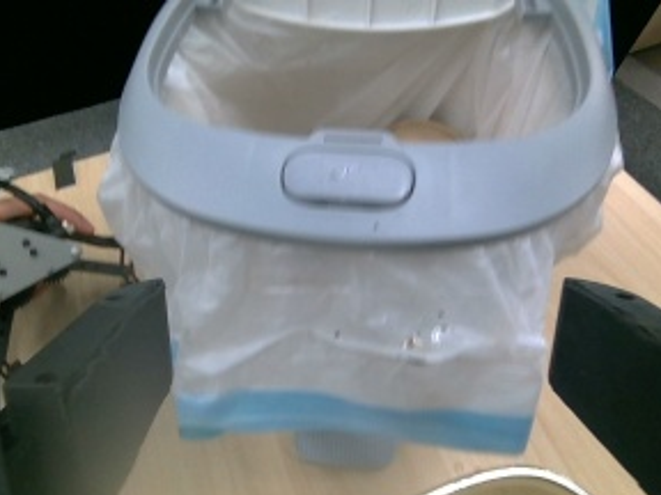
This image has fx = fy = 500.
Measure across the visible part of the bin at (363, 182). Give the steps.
Physical size ≈ 18.1 cm
Edge pixels: (115, 232), (593, 232)
Size in the image = 593 − 115 = 478 px
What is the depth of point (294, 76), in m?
0.293
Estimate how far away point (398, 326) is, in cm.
16.9
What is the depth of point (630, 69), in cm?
164.8
